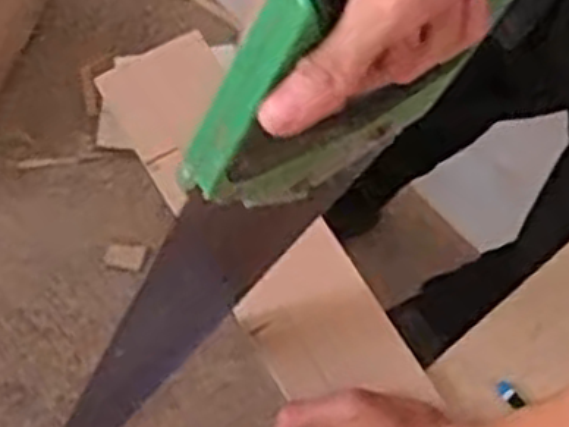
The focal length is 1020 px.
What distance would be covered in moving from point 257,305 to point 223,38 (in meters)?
0.91

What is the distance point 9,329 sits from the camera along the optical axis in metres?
1.34

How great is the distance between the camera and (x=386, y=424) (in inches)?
21.28

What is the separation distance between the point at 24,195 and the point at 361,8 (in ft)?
3.58

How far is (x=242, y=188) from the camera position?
441 millimetres

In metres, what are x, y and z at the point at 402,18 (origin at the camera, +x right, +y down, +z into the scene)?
(0.041, -0.068, 0.355)

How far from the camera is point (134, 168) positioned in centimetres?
139.7

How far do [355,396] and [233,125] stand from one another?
0.21 metres

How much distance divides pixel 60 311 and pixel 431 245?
491 millimetres

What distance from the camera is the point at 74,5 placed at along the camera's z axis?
57.99 inches

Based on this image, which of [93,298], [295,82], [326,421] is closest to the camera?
[295,82]

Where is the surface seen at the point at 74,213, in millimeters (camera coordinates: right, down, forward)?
(-282, 0, 1377)

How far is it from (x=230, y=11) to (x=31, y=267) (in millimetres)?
481

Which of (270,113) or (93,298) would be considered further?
(93,298)

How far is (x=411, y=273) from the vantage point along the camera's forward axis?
133.0 cm

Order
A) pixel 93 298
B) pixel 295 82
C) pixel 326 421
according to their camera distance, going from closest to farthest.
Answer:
1. pixel 295 82
2. pixel 326 421
3. pixel 93 298

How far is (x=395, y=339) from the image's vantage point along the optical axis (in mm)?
572

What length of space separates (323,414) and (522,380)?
0.12m

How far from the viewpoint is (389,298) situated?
1.32m

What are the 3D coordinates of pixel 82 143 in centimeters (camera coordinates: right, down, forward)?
(-27.6, -9.7, 140.1)

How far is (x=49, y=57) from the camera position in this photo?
1.46m

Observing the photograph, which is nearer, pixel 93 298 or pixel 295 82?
pixel 295 82
